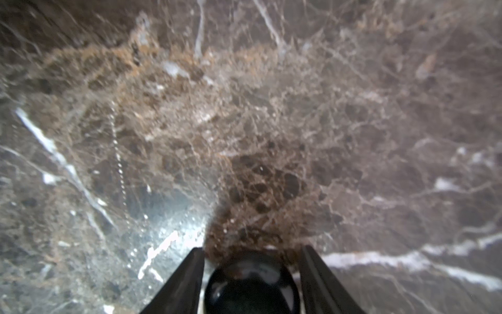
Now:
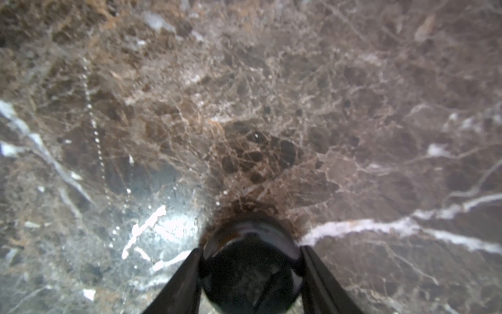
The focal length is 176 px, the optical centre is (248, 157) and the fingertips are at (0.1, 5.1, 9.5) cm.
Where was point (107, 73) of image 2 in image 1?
[131, 114]
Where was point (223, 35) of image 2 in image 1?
[231, 79]
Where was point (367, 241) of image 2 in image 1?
[373, 274]
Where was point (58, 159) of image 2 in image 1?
[88, 187]
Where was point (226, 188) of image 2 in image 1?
[233, 217]
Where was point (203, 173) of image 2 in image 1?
[212, 202]
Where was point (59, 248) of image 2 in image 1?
[85, 266]
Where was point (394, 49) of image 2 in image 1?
[395, 87]
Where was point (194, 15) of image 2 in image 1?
[205, 62]
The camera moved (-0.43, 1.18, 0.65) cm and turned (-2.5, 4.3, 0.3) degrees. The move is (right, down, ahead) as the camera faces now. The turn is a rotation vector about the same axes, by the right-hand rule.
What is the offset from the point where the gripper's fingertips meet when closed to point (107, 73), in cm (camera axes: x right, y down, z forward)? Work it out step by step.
Same point in image 1: (131, 114)
Lens distortion: small, but non-square pixels can throw off triangulation
Depth ≈ 8.7 cm
Right of the camera ≈ -7.0 cm
Down from the camera ≈ -3.9 cm
From the fingertips = (right, down, depth) - fingertips = (-7.0, -3.9, 8.7) - (0.1, 5.1, 9.5) = (-7.1, -9.0, -0.8) cm
Would closing now pinch that exact spot? no
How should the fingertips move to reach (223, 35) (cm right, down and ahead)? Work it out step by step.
Same point in image 1: (231, 79)
Lens distortion: small, but non-square pixels can throw off triangulation
Depth ≈ 8.5 cm
Right of the camera ≈ -1.3 cm
Down from the camera ≈ -5.5 cm
From the fingertips = (right, down, depth) - fingertips = (-1.3, -5.5, 8.5) - (0.1, 5.1, 9.5) = (-1.4, -10.6, -1.0) cm
Would closing now pinch that exact spot? no
